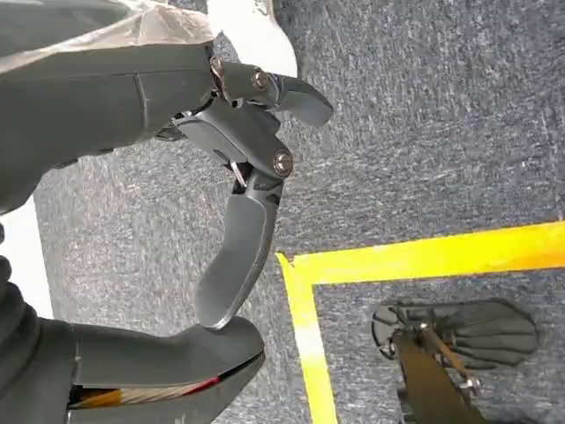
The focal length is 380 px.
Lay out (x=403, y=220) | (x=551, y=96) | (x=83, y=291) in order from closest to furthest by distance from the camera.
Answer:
(x=551, y=96) → (x=403, y=220) → (x=83, y=291)

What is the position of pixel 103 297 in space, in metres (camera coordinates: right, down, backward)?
(-0.567, 0.270, -1.167)

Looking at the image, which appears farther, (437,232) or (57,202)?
(57,202)

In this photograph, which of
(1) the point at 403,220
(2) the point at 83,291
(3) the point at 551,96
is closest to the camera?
(3) the point at 551,96

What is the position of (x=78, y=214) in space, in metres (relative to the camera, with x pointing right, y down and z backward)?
(-0.667, 0.007, -1.200)

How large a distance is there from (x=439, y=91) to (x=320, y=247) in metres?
0.323

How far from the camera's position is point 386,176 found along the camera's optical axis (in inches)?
24.31

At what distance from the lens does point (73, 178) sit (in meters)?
1.191

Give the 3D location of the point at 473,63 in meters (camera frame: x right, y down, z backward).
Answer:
(0.264, -0.206, -0.532)

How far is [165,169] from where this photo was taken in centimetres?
94.9

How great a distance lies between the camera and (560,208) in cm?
49.6

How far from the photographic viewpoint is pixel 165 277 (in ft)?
3.254

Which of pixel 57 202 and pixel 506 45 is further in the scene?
pixel 57 202

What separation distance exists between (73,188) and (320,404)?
99.0 cm

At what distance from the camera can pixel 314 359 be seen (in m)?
0.738

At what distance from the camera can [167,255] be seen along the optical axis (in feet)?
3.214

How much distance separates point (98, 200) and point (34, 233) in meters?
0.508

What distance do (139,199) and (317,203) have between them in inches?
22.05

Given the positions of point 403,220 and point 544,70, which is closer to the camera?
point 544,70

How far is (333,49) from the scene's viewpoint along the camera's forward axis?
0.646 m

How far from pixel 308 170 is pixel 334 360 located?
35.9 cm

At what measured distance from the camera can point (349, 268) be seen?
673mm

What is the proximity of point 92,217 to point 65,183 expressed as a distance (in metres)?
0.179
